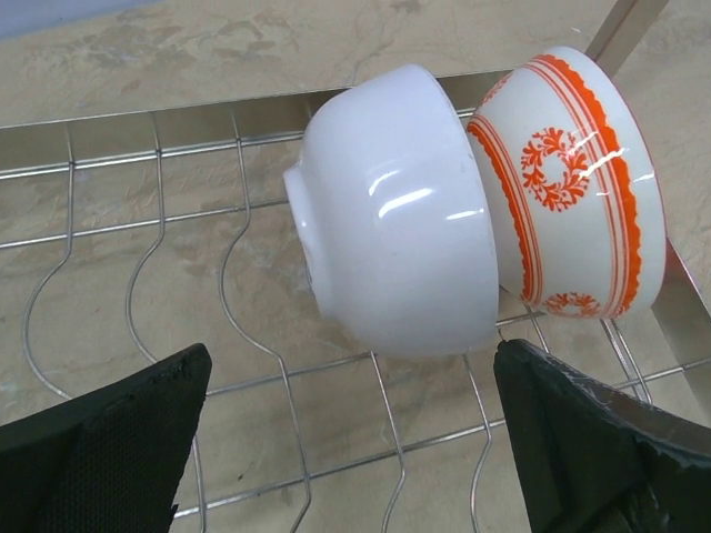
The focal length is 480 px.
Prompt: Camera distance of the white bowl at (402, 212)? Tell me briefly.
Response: About 140 mm.

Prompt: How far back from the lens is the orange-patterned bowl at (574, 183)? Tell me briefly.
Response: About 146 mm from the camera.

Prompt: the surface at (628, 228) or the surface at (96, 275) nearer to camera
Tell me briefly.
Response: The surface at (628, 228).

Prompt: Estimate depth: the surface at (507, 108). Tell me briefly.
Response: Its depth is about 165 mm.

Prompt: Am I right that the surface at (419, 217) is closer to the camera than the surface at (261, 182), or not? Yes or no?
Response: Yes.

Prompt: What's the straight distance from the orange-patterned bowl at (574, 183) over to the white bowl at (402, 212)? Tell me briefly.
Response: Best guess: 56 mm.

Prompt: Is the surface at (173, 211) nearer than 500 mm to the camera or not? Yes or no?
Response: Yes.

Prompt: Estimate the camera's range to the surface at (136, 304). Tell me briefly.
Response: 254 mm or so.

